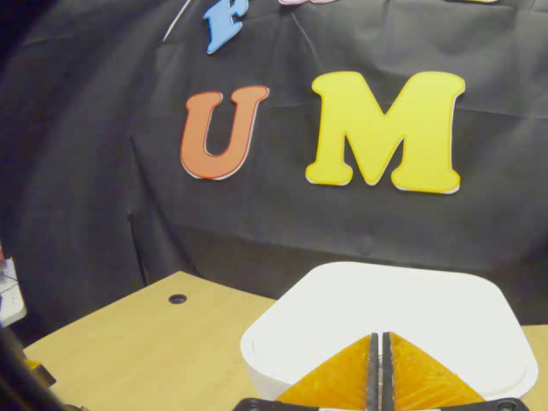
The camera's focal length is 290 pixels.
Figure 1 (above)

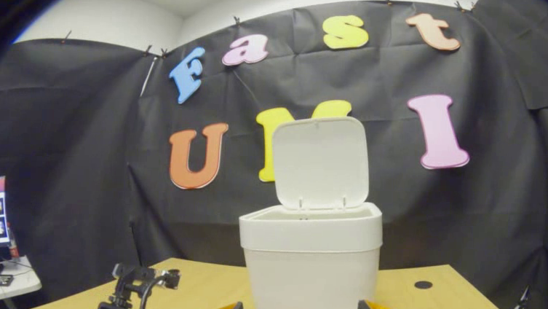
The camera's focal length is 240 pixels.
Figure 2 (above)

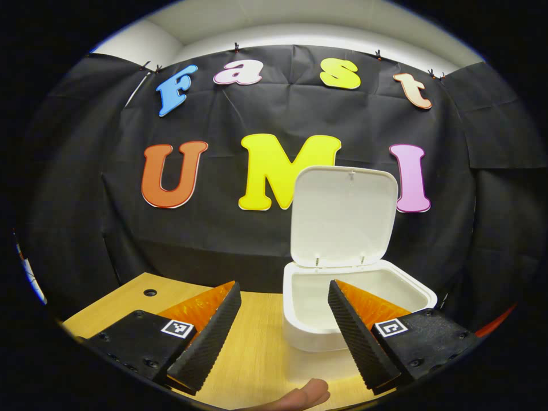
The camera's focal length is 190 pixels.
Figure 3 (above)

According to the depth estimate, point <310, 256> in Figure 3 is 30.3cm from the camera.
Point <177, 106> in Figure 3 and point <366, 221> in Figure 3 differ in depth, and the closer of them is point <366, 221> in Figure 3.
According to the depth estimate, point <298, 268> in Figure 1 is 68.8cm from the camera.
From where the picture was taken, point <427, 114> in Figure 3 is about 45.5cm away.
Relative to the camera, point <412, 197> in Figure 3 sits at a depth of 50.5cm.
